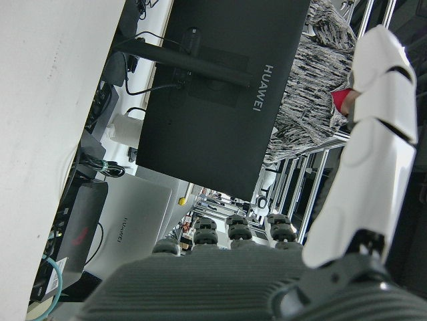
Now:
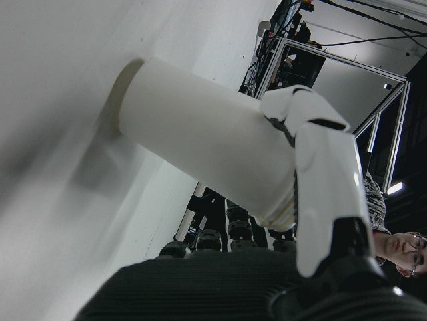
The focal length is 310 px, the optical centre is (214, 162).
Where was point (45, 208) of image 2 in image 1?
out of view
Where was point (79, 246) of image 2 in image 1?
out of view
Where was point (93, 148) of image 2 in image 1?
out of view
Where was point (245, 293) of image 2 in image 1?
on the gripper
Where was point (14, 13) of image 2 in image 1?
out of view
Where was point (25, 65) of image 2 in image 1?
out of view
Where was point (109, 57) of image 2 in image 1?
out of view
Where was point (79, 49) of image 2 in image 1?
out of view
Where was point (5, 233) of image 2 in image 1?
out of view
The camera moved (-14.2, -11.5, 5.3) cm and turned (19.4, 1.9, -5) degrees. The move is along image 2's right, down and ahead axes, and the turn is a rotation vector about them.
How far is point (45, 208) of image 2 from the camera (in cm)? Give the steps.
Same point in image 1: out of view, so can't triangulate
Depth by eye ≈ 15.5 cm
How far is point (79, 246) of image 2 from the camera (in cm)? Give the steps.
Same point in image 1: out of view, so can't triangulate
Depth by eye ≈ 20.6 cm
